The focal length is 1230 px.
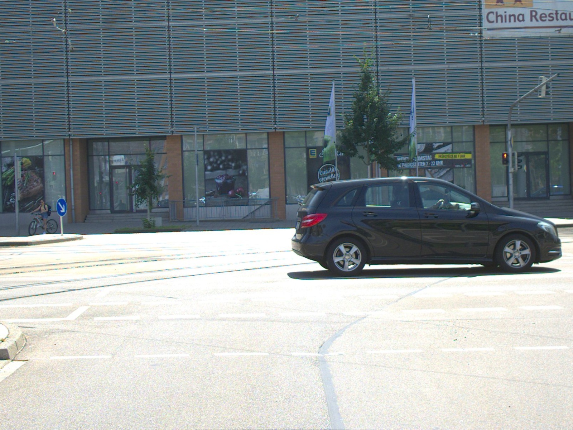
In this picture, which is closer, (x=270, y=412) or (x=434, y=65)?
(x=270, y=412)

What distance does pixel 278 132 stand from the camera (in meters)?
64.1

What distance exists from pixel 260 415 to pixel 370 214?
11053 millimetres

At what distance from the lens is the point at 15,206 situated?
6459 centimetres

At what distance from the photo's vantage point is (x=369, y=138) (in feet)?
181

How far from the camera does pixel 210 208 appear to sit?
2242 inches

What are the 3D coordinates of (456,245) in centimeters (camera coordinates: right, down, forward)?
(268, 48, 1937)

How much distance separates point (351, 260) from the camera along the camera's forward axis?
19.2 m

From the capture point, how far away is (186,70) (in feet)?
209

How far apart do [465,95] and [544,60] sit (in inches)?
175

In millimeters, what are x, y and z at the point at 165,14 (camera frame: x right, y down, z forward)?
(-6316, -10386, 63755)

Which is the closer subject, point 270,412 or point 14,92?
point 270,412

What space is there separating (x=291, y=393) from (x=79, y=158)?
56.6 meters

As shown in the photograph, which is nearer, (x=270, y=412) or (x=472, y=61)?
(x=270, y=412)

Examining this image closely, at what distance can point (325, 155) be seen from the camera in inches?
2525

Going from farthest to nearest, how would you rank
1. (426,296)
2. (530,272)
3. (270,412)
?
1. (530,272)
2. (426,296)
3. (270,412)

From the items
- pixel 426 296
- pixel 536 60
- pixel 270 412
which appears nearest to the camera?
pixel 270 412

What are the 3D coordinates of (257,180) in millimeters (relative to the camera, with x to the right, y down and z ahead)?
(-1501, -1804, 64256)

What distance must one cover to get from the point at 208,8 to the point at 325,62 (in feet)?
21.8

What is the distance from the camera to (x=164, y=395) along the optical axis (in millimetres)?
9017

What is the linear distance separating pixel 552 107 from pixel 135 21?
72.2 feet

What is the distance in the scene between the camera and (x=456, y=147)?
6391 cm

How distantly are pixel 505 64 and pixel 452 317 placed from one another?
50.9 metres
